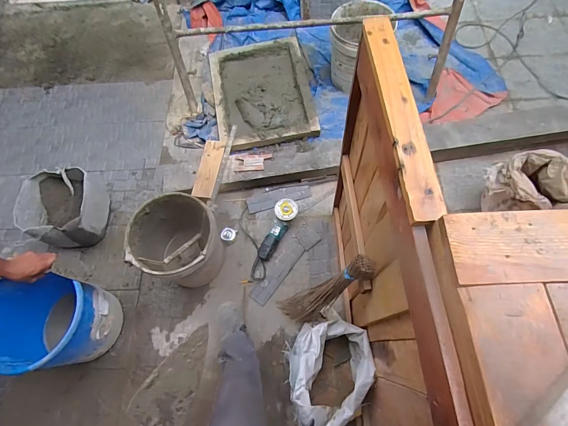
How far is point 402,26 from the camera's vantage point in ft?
5.811

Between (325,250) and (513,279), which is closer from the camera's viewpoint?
(513,279)

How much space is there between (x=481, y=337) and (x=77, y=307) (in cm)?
108.3

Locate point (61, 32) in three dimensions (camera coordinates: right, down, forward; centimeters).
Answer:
(-130.5, -105.8, 189.6)

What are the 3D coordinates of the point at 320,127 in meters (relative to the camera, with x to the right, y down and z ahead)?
(0.184, -0.425, 1.607)

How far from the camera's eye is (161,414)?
49.4 cm

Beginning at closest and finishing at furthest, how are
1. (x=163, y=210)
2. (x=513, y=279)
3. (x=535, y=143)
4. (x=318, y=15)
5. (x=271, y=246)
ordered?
(x=513, y=279) → (x=163, y=210) → (x=271, y=246) → (x=535, y=143) → (x=318, y=15)

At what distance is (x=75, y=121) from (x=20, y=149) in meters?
0.281

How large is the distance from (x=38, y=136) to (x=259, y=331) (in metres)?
1.473

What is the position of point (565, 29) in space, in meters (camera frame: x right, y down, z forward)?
(1.506, -0.982, 1.729)

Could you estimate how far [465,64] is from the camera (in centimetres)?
168.4

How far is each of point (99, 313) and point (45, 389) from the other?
47.2 centimetres

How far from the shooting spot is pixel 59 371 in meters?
1.271

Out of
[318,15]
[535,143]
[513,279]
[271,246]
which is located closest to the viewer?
[513,279]

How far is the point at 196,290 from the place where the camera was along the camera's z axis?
4.425ft

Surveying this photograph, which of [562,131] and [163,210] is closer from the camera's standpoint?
[163,210]

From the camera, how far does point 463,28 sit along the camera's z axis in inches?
70.61

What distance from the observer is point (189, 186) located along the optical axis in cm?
140.2

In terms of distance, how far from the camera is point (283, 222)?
1.374 meters

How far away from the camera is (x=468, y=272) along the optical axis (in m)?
0.383

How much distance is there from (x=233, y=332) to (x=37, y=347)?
27.52 inches

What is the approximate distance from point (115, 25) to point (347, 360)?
7.116ft
